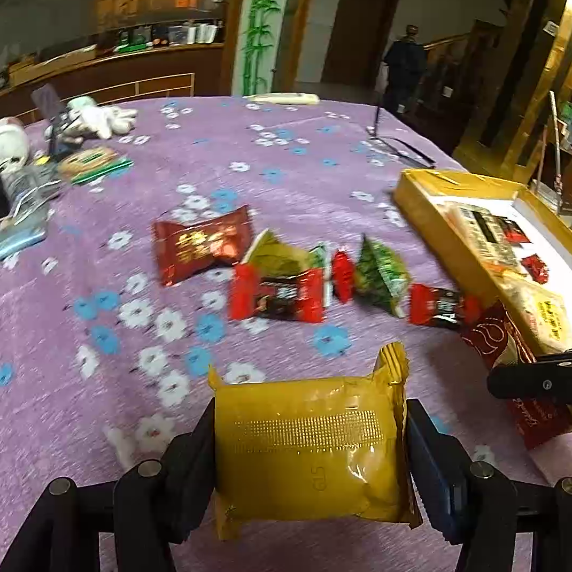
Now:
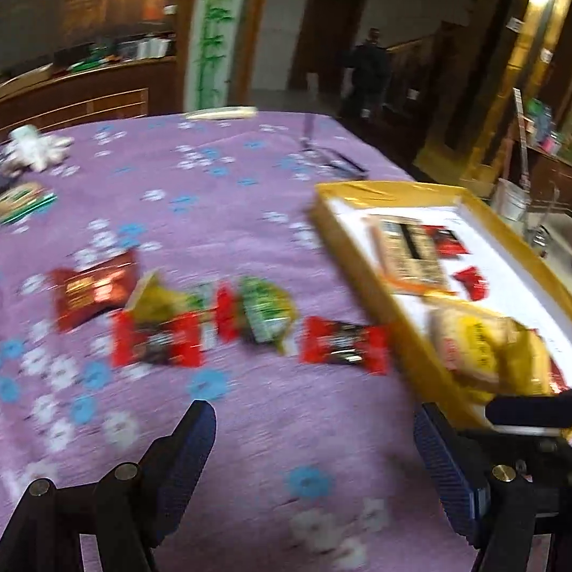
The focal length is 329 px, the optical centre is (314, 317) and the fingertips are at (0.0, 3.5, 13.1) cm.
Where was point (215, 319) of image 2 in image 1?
[333, 279]
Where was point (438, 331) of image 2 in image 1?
[519, 304]
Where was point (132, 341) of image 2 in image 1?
[257, 294]
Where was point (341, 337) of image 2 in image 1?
[445, 302]
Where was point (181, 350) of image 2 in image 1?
[303, 306]
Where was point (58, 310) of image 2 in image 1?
[158, 264]
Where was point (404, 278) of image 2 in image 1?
[486, 258]
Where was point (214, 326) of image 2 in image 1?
[331, 286]
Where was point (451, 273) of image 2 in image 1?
[519, 258]
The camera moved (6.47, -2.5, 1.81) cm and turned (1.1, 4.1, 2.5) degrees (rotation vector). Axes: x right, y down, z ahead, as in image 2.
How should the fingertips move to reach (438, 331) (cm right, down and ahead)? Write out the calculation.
Match in image 1: (519, 304)
Lens distortion: too large to triangulate
Estimated depth ≈ 24.9 cm
Right of the camera ≈ 9.9 cm
Down from the camera ≈ 1.1 cm
Offset = (right, down, depth) - fingertips = (9.9, 1.1, 24.9) - (0.0, 3.5, 13.1) = (9.9, -2.4, 11.8) cm
Is that point where the fingertips would close? no
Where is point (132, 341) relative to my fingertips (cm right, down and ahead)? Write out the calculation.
Match in image 1: (257, 294)
Lens distortion: too large to triangulate
Estimated depth ≈ 19.0 cm
Right of the camera ≈ -11.8 cm
Down from the camera ≈ 1.6 cm
Offset = (right, down, depth) - fingertips = (-11.8, 1.6, 19.0) - (0.0, 3.5, 13.1) = (-11.8, -1.9, 5.9) cm
Is that point where the fingertips would close? no
